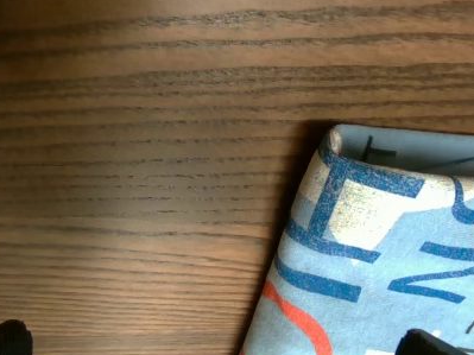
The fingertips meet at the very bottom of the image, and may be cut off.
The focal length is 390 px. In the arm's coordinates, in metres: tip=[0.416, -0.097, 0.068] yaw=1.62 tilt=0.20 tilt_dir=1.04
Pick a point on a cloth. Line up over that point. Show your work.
Cloth: pixel (437, 241)
Spot straight below the gripper: (183, 192)
Offset right in the picture ≈ 0.089 m
Offset up in the picture ≈ -0.005 m
Picture right, in the arm's axes = (cos(yaw), sin(yaw)) = (cos(1.62), sin(1.62)) = (-0.049, 0.999)
Picture up, in the arm's axes = (-sin(yaw), cos(yaw)) = (-0.999, -0.049)
Move = offset right × picture right + offset up × picture up = 0.089 × (-0.049, 0.999) + (-0.005) × (-0.999, -0.049) = (0.001, 0.089) m
Goal = tip + move = (0.416, -0.097) + (0.001, 0.089) = (0.417, -0.008) m
Length of the move = √(0.001² + 0.089²) = 0.089 m
Lined up before the move (within 0.02 m)? 0.089 ≥ 0.02, so no
